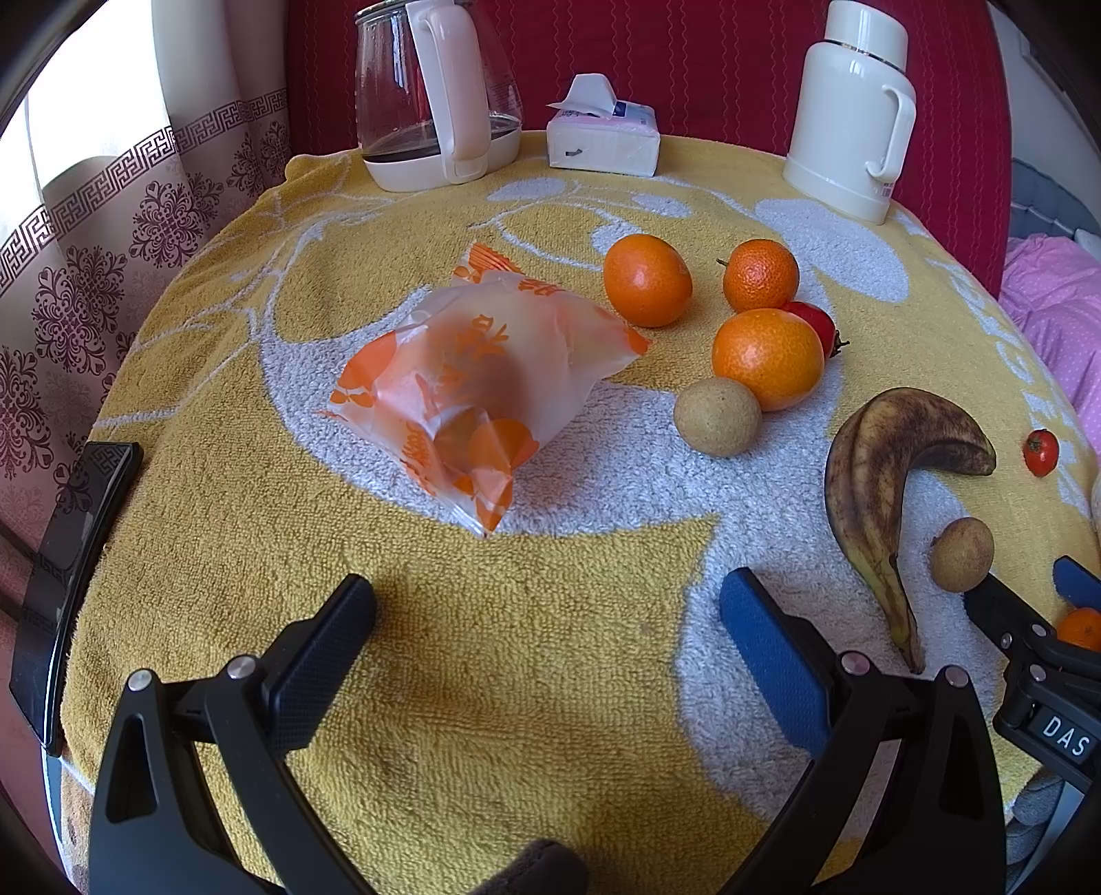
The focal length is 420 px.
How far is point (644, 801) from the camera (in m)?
0.073
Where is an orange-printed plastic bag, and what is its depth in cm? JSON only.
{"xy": [499, 359], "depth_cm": 10.3}
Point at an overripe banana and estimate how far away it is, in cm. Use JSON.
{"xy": [903, 430], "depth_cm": 10.6}
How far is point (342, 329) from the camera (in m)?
0.180
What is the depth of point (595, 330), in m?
0.120
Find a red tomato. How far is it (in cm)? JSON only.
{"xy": [827, 334], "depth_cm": 14.1}
